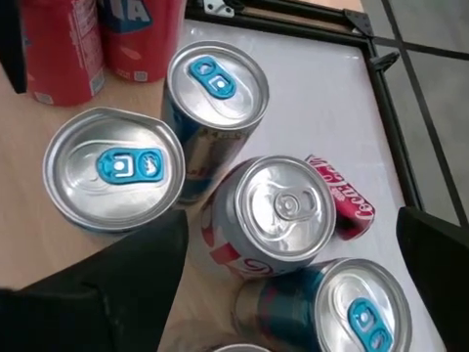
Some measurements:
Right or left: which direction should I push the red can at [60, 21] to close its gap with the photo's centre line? right
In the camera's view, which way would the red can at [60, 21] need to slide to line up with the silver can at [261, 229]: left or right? right
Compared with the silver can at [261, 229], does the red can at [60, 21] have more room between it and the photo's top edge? no
